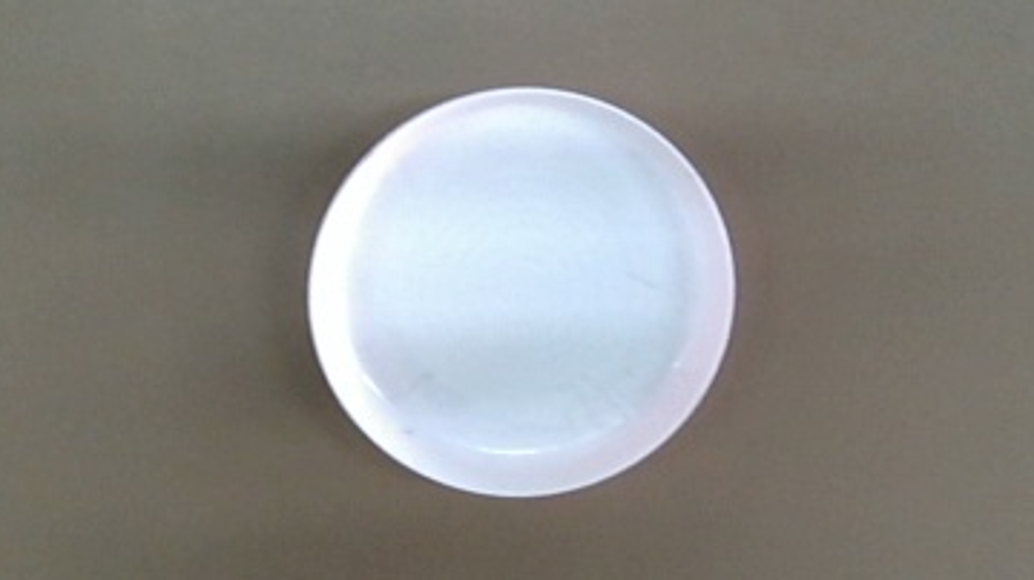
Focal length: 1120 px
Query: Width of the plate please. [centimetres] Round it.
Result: 19 centimetres
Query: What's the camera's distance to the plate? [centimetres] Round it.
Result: 50 centimetres
